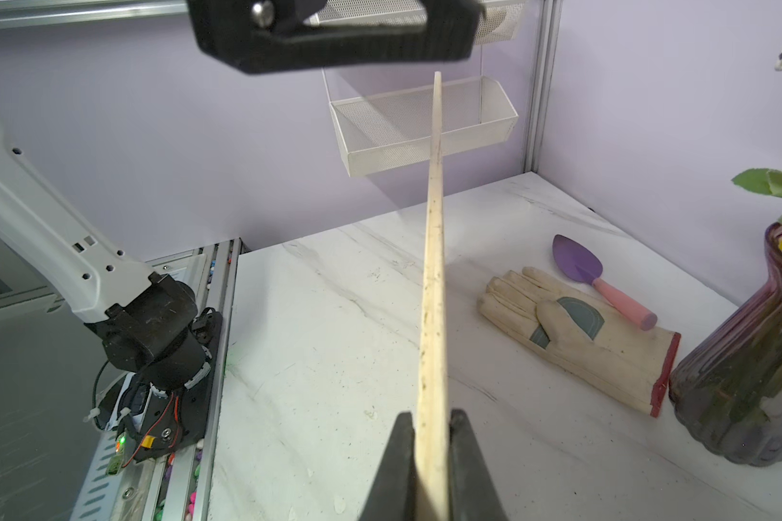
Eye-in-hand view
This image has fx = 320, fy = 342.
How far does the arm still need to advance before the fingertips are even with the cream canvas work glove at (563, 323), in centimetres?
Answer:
29.2 cm.
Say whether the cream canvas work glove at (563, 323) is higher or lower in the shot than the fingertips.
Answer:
Higher.
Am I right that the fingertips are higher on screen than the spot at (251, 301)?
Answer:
No.
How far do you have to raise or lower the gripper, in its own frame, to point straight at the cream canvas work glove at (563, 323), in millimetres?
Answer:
Down: 198 mm.
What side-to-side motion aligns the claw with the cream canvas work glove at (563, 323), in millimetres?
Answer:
Right: 183 mm.
